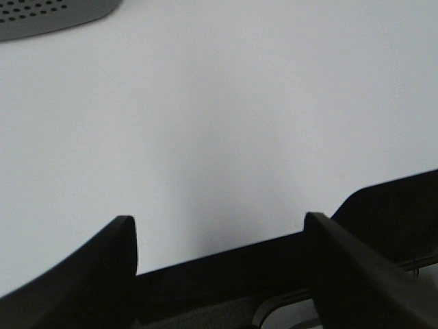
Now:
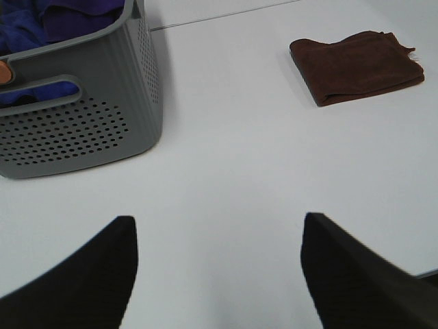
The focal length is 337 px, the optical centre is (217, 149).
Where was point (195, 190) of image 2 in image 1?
[169, 74]
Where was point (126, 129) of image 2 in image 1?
out of view
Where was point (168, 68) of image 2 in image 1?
out of view
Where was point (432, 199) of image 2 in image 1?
[436, 96]
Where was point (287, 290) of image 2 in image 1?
[268, 190]
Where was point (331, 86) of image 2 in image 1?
out of view
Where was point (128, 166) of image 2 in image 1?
[83, 39]
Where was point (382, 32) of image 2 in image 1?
out of view
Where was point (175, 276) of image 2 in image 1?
[149, 174]
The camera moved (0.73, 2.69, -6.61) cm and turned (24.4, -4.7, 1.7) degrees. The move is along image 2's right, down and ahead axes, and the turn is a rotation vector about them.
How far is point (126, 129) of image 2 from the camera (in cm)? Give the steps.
Same point in image 1: out of view, so can't triangulate
Depth by eye ~ 43.2 cm
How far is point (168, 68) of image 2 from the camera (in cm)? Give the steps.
Same point in image 1: out of view, so can't triangulate
Depth by eye ~ 59.5 cm
